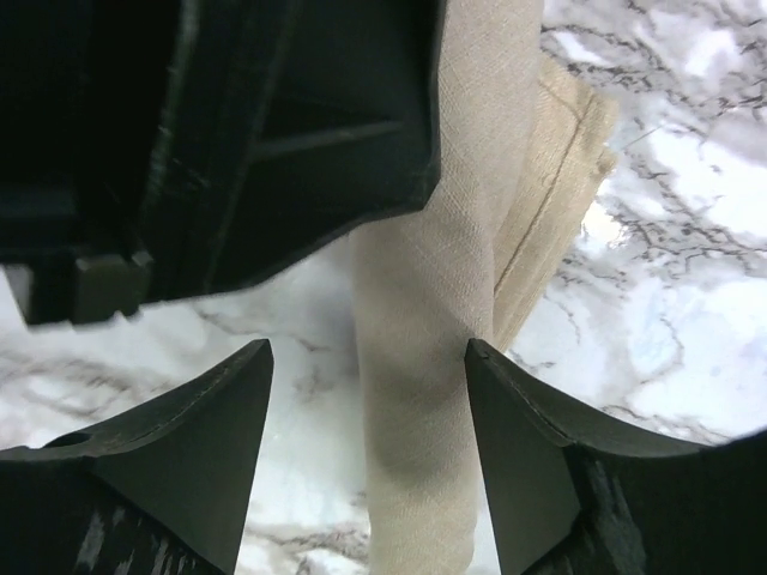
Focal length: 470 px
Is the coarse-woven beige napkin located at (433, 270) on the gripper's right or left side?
I'd say right.
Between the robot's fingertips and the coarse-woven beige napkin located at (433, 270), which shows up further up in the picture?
In the picture, the coarse-woven beige napkin located at (433, 270) appears further up.
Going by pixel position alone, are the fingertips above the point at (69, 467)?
Yes.
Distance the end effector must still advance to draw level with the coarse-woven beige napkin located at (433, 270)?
Approx. 16 mm.
